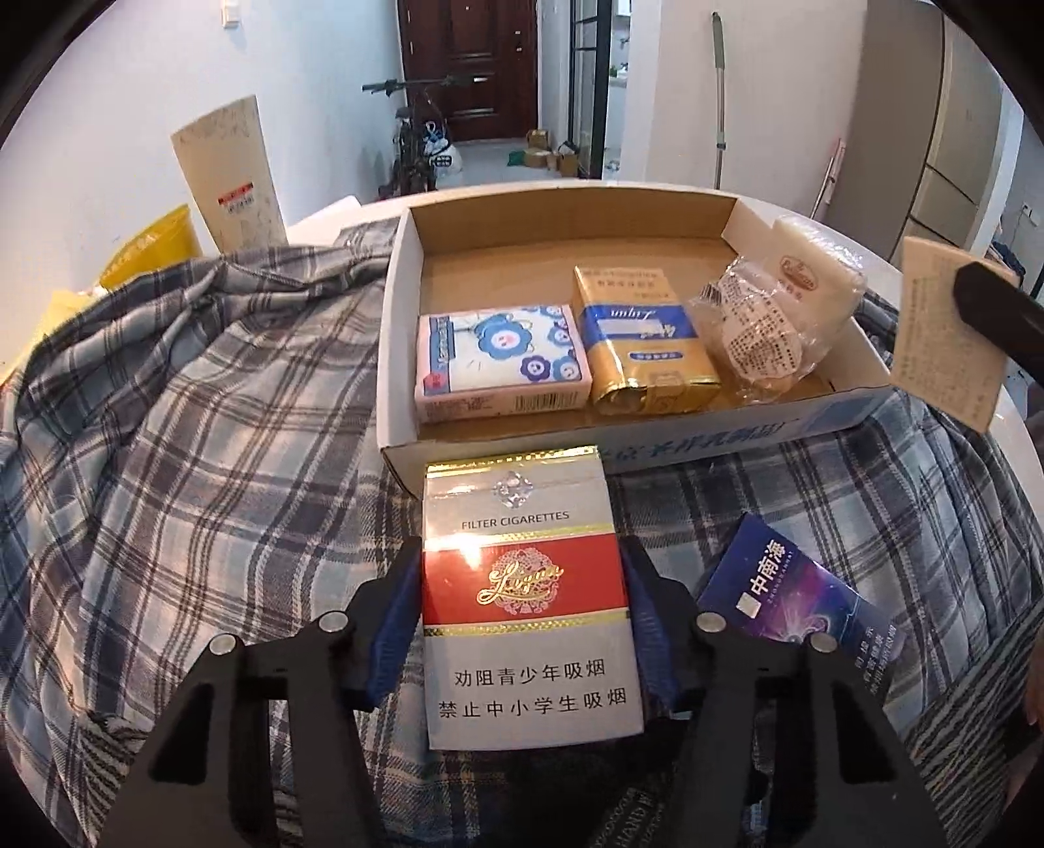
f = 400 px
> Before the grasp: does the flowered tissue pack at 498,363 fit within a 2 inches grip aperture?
No
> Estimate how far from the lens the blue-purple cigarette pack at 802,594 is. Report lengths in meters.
Approximately 0.105 meters
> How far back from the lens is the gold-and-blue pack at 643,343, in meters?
Approximately 0.169 meters
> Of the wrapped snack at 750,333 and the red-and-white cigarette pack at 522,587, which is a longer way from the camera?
The wrapped snack
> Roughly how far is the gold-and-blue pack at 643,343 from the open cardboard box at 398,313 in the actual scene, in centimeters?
Approximately 10.9 centimeters
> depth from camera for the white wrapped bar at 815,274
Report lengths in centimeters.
Approximately 14.1 centimeters
